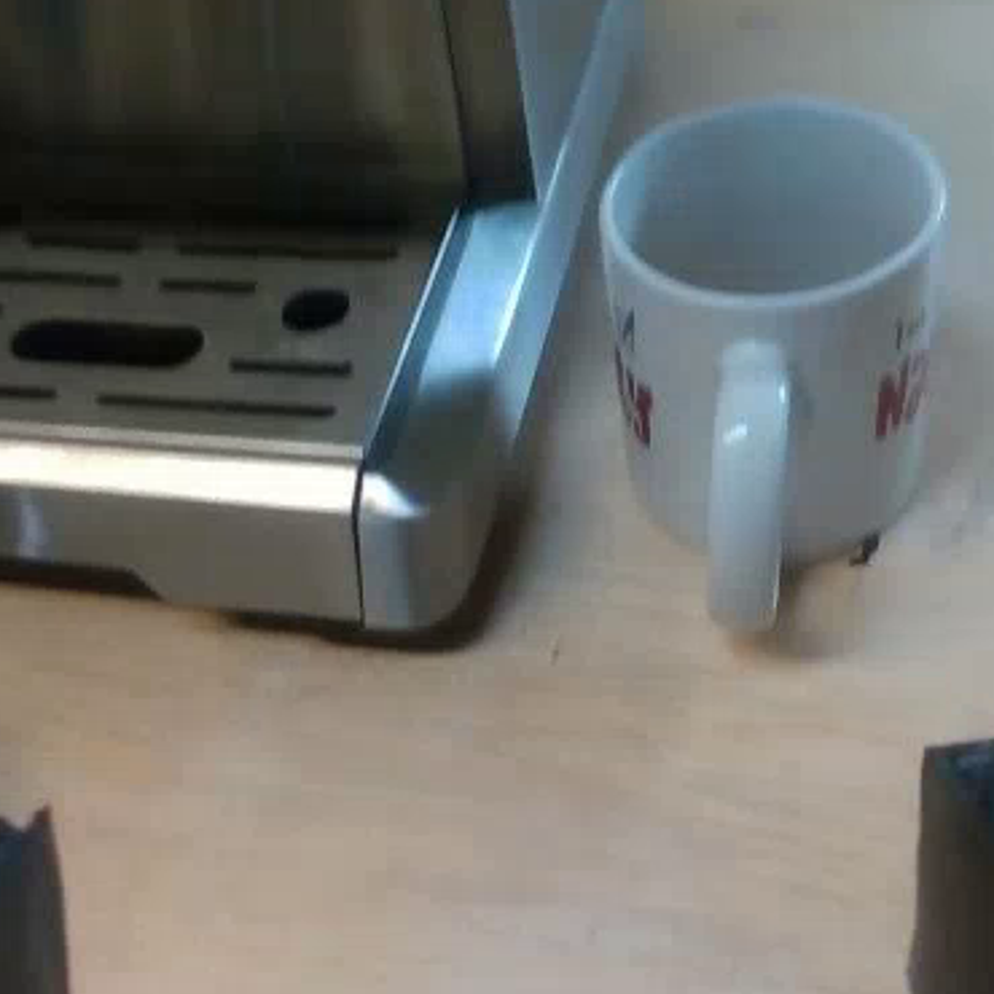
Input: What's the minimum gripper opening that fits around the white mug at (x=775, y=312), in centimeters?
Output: 7.7 cm
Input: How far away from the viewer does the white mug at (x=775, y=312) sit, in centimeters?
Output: 36.9 cm
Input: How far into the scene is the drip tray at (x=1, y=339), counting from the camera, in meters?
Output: 0.458 m
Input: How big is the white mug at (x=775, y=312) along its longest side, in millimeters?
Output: 120 mm
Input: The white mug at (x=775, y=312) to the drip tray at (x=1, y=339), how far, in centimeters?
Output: 21.7 cm
